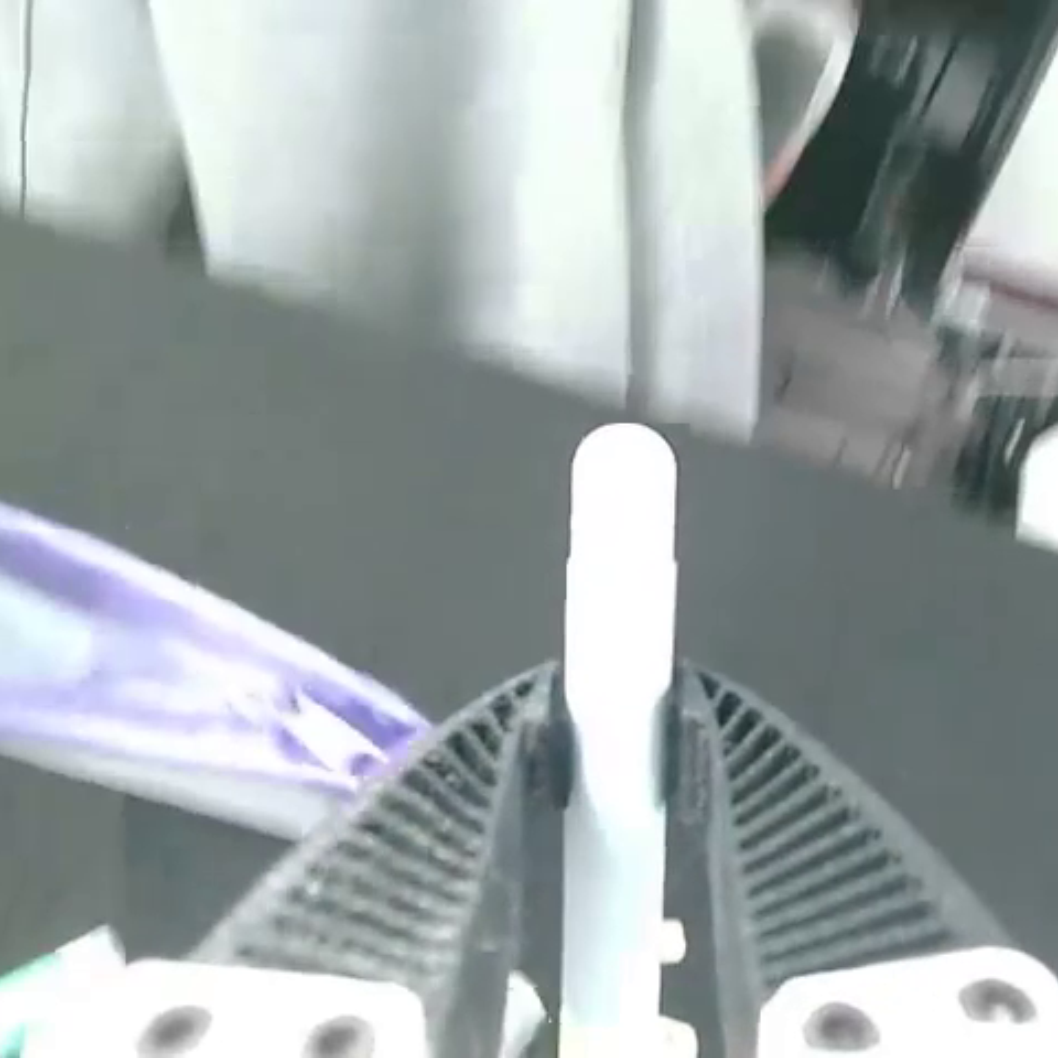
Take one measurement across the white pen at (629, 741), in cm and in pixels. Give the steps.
Actual size: about 1.1 cm
Edges: (570, 739), (663, 743)
Size in pixels = sqrt((663 - 570)^2 + (743 - 739)^2) = 93 px
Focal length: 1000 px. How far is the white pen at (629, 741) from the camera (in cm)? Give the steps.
Depth = focal length * actual size / size in pixels = 1000 * 1.1 / 93 = 11.8 cm
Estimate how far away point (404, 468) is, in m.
0.44
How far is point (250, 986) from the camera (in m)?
0.07
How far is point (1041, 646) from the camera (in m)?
0.43
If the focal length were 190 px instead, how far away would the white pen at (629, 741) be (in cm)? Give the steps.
Depth = focal length * actual size / size in pixels = 190 * 1.1 / 93 = 2.2 cm
